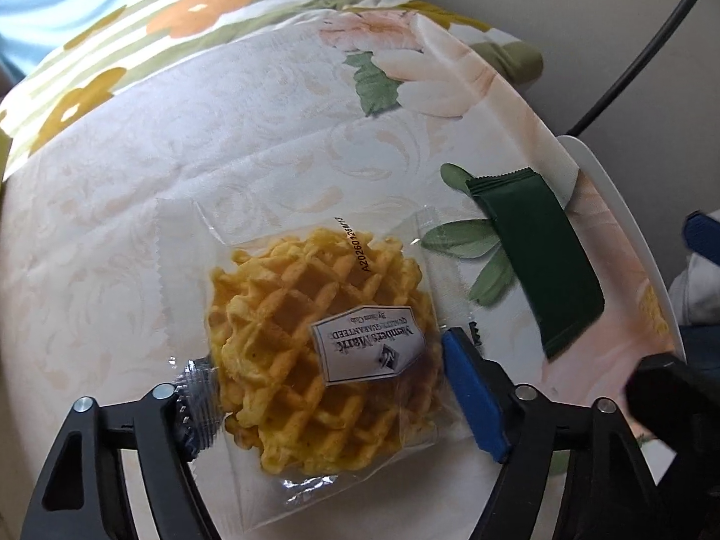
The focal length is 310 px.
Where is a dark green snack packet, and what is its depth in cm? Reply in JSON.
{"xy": [549, 262], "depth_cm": 12.6}
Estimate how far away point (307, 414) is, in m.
0.075
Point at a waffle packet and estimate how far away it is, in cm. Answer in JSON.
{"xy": [319, 324], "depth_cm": 8.5}
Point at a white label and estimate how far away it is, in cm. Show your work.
Pixel: (366, 342)
Endpoints: (365, 306), (373, 379)
Apparent size = √((373 - 365)² + (379 - 306)²) = 73 px
Actual size ≈ 2.2 cm
Depth = focal length · actual size / apparent size = 310 · 2.2 / 73 = 9.3 cm
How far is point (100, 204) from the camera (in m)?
0.137
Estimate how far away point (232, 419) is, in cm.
7.8
